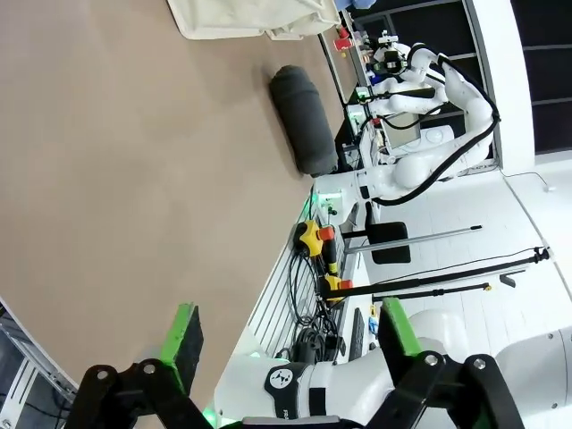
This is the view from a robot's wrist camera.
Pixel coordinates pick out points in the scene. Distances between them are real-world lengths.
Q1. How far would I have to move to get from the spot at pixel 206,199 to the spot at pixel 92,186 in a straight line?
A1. 0.141 meters

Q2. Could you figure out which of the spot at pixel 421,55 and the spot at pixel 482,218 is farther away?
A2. the spot at pixel 482,218

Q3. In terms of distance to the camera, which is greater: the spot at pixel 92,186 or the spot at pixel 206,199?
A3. the spot at pixel 206,199

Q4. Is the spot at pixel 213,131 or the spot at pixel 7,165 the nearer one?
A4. the spot at pixel 7,165

